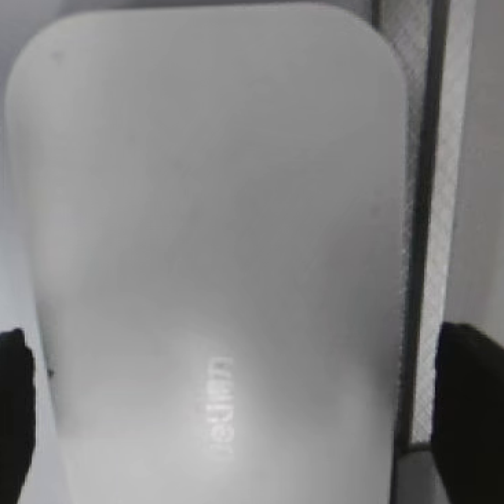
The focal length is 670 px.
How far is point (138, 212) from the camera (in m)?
0.111
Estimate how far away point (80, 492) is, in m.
0.130
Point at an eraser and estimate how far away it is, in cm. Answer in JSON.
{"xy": [214, 296], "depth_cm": 11.5}
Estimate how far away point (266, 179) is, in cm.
11.0
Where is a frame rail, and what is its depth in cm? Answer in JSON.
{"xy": [426, 131], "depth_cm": 13.1}
